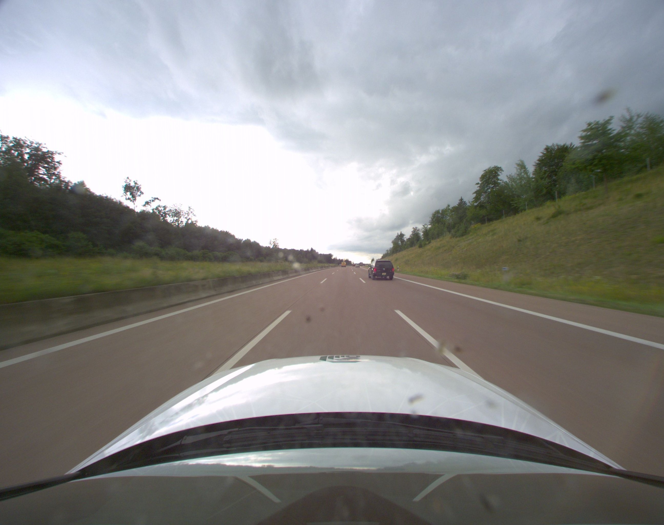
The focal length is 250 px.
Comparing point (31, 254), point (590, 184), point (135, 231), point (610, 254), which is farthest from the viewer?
point (135, 231)

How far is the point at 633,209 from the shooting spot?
18.0 m

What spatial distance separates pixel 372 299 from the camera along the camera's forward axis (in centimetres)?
1039

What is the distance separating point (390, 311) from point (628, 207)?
78.3 ft

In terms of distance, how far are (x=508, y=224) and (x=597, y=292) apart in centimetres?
2916

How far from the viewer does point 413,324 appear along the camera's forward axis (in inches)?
237

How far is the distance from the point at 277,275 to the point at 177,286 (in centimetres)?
1469

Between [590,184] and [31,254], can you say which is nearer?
[31,254]

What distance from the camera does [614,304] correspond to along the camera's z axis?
816cm

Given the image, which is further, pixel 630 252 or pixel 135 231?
pixel 135 231

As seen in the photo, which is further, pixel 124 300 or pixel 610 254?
pixel 610 254

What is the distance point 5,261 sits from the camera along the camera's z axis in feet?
80.1

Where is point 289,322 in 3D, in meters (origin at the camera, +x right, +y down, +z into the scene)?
(-1.21, 1.56, 6.39)

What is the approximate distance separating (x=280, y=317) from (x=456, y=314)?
505cm

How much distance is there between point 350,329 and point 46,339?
6482 millimetres

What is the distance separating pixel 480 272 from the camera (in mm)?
20790

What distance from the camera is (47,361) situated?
3976mm

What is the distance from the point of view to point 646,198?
18444 mm

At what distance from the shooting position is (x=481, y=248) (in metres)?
32.2

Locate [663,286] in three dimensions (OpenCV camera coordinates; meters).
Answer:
(11.13, 0.87, 8.46)

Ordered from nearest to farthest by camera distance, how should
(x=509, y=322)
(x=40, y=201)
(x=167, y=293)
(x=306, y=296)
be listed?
(x=509, y=322)
(x=167, y=293)
(x=306, y=296)
(x=40, y=201)

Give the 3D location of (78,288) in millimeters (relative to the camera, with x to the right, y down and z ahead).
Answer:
(-6721, 693, 6458)

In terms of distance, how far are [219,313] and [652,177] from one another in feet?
114
